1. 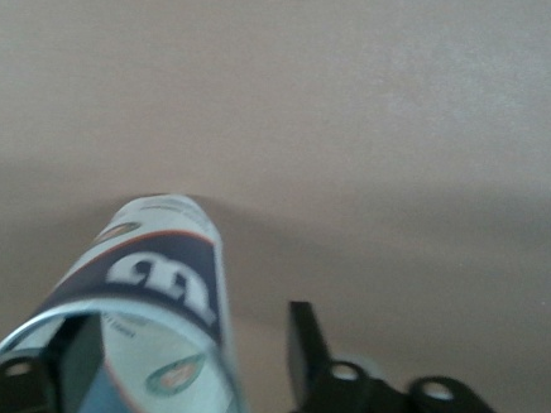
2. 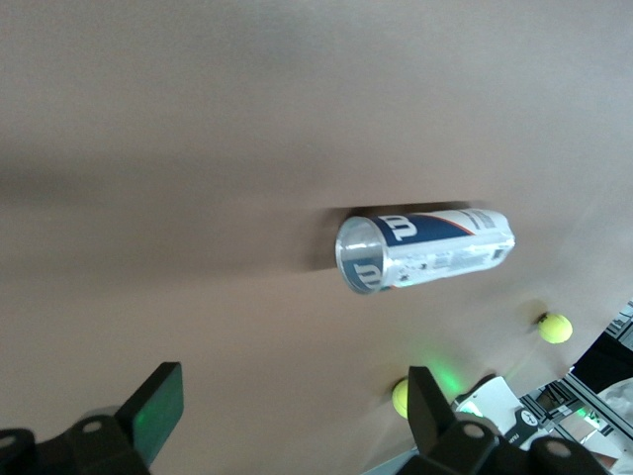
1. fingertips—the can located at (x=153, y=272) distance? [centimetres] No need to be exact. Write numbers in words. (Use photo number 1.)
three centimetres
